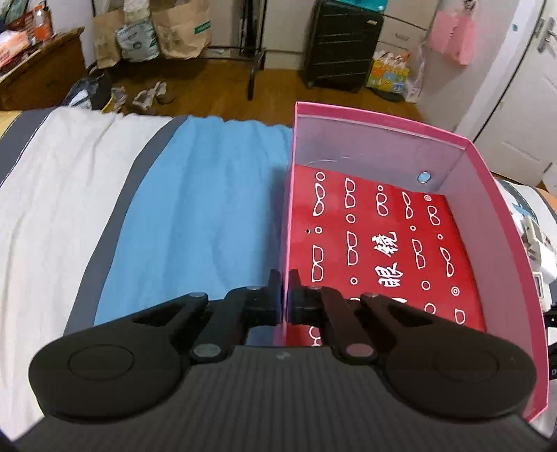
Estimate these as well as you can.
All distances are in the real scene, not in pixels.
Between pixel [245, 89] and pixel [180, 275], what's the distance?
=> 124.6 cm
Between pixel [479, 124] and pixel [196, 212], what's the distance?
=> 144.2 cm
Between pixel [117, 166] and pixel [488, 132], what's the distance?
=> 157.2 cm
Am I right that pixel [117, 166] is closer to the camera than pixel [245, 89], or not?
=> Yes
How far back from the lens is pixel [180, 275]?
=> 23.3 cm
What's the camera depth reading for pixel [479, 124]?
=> 102.0 cm
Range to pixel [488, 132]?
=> 102.7 cm
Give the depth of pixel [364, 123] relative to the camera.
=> 24.3 cm
